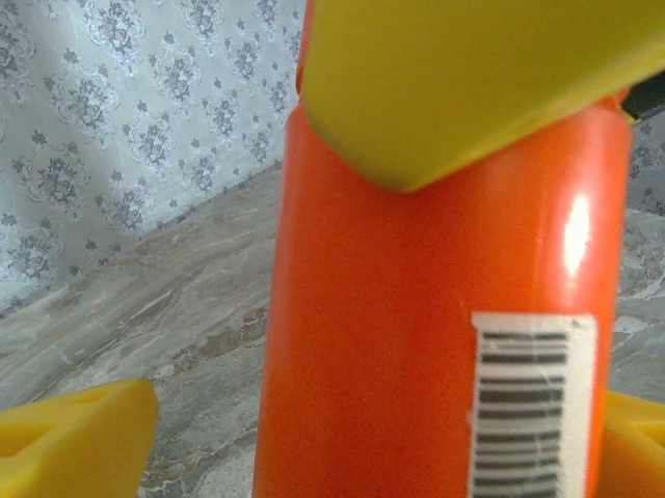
The camera is separated from the bright orange cylindrical bottle @ column 416, row 310 by 53 mm.
The 3D distance between the spot at column 293, row 49 and the bright orange cylindrical bottle @ column 416, row 310 comes to 688 mm.
The spot at column 3, row 264 has a depth from the camera of 409 mm.
From the viewpoint of this photo, the spot at column 293, row 49 is 651 mm away.
For the spot at column 179, row 54 versus the spot at column 165, row 326, closer to the camera is the spot at column 165, row 326.
The distance between the lens and the spot at column 69, row 370 is 345 mm.
A straight line from the spot at column 150, row 106 to the spot at column 3, row 264 would be 233 mm long.
The distance from the camera to the spot at column 97, row 244 is 482 mm.
